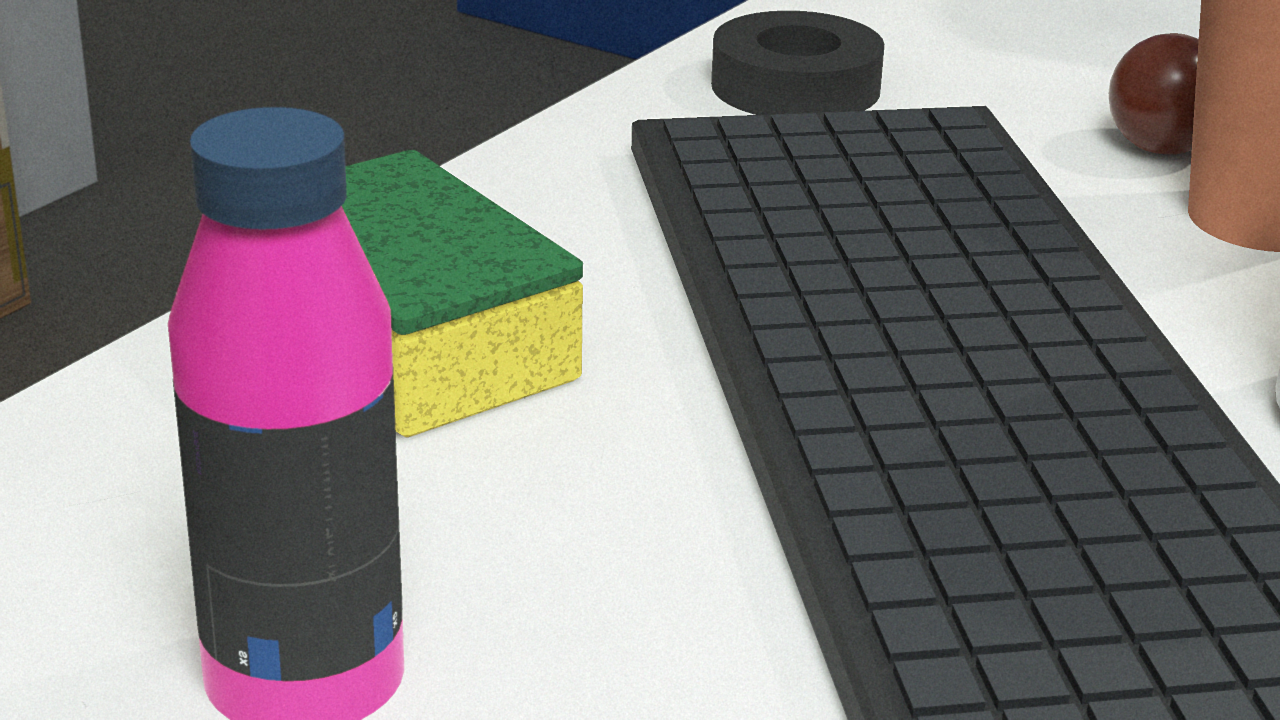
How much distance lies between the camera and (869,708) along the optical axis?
449 millimetres

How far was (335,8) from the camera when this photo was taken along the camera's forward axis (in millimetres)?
3148

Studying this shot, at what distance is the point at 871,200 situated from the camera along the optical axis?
0.67 metres

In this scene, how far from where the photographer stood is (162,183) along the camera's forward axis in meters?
2.59

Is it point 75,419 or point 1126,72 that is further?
point 1126,72

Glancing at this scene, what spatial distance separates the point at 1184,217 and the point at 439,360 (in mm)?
280

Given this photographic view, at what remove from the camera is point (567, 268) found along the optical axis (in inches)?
22.53

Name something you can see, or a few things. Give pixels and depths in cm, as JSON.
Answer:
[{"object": "keyboard", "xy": [968, 425], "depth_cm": 54.5}, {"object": "ball", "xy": [1156, 93], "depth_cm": 71.8}]

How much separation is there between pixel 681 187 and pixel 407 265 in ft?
0.44

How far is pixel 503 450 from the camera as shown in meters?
0.56

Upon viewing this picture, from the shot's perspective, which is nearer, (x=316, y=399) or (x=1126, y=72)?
(x=316, y=399)

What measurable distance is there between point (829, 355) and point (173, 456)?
18.1 cm

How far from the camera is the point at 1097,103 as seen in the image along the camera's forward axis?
2.573ft

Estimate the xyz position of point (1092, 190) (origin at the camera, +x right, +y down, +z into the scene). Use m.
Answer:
(0.156, -0.058, 0.716)

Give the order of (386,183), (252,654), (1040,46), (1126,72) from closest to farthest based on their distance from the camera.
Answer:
(252,654)
(386,183)
(1126,72)
(1040,46)

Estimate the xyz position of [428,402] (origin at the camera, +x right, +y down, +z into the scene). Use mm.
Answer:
(-57, 12, 562)

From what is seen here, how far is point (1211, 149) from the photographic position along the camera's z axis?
674mm

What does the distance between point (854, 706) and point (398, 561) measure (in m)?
0.10
